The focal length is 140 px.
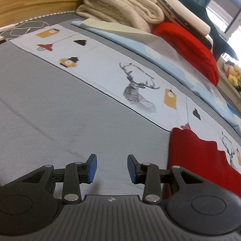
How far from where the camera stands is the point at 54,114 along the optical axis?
27.9 centimetres

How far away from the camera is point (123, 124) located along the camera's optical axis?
13.50 inches

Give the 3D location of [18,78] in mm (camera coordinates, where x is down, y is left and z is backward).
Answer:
(-117, 270, -283)

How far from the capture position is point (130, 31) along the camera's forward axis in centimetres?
64.4

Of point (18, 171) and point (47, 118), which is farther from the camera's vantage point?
point (47, 118)

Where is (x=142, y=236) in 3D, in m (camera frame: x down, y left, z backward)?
(0.042, -0.009, -0.037)

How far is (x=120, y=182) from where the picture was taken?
0.255 metres

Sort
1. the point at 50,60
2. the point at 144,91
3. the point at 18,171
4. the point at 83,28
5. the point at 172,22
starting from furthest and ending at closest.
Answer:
1. the point at 172,22
2. the point at 83,28
3. the point at 144,91
4. the point at 50,60
5. the point at 18,171

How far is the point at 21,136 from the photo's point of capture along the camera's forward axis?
217 mm

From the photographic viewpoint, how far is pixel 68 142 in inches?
10.14

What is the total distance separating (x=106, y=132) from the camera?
0.308 meters

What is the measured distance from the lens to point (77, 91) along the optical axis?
34.1 cm

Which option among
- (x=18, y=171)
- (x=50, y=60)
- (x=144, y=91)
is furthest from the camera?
(x=144, y=91)

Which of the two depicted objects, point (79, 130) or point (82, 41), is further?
point (82, 41)

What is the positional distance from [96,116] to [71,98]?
7.8cm

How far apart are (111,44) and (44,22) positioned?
38.8cm

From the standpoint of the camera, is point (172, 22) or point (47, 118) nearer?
point (47, 118)

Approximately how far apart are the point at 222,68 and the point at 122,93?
1.968m

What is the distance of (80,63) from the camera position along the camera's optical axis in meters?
0.416

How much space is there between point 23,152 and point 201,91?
0.875 metres

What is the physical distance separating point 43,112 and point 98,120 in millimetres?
127

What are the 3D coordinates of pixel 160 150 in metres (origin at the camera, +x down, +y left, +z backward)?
(0.078, -0.104, -0.343)

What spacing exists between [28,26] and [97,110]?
591 millimetres
